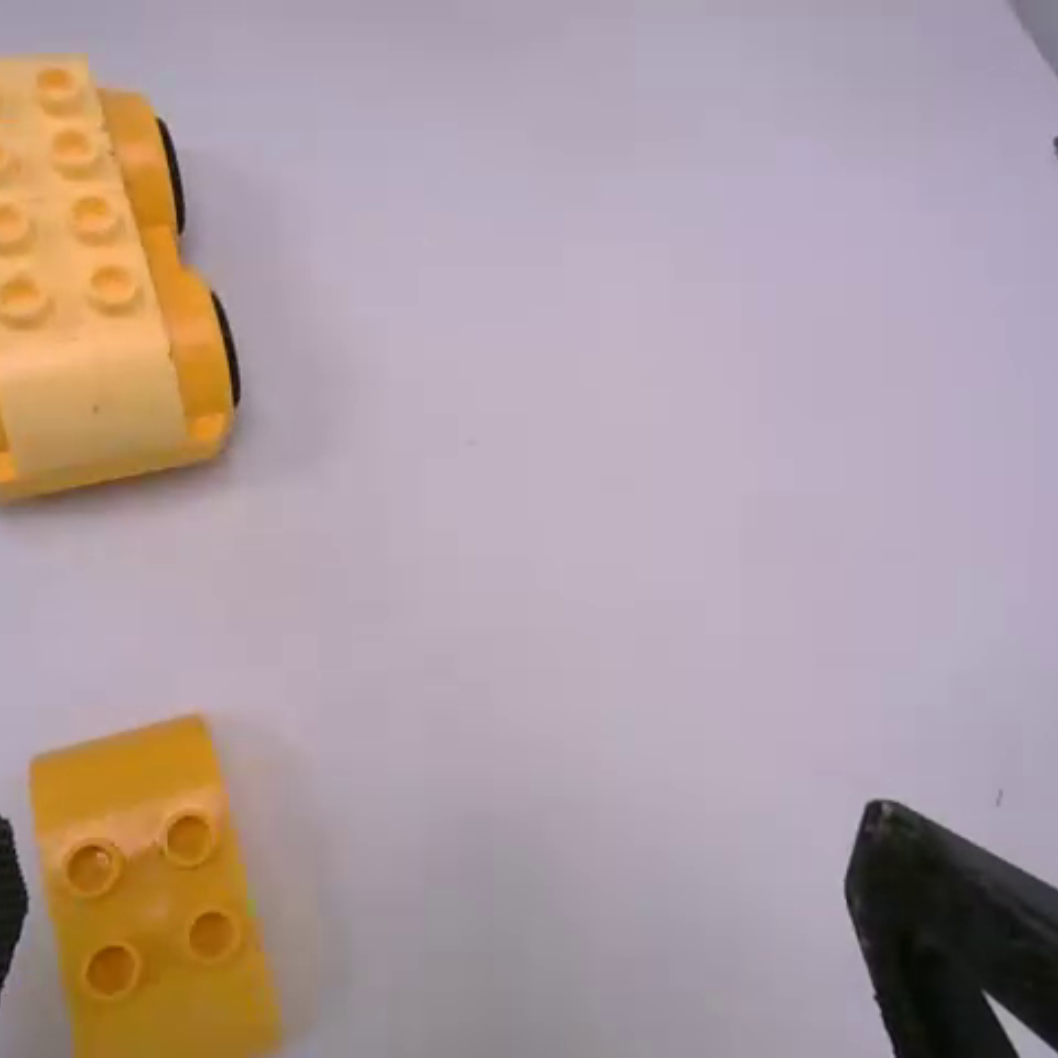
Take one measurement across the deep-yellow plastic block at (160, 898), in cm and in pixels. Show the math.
True size ≈ 2.9 cm
Edges: (55, 920), (242, 881)
Size in pixels = sqrt((242 - 55)^2 + (920 - 881)^2) = 191 px
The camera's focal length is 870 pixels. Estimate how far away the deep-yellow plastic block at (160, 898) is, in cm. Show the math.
Depth = focal length * true size / size in pixels = 870 * 2.9 / 191 = 13.2 cm
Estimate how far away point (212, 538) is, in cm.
18.8
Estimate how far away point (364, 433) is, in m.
0.207
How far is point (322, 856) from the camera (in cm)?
17.1
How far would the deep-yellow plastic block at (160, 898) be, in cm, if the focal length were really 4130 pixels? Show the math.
Depth = focal length * true size / size in pixels = 4130 * 2.9 / 191 = 62.7 cm
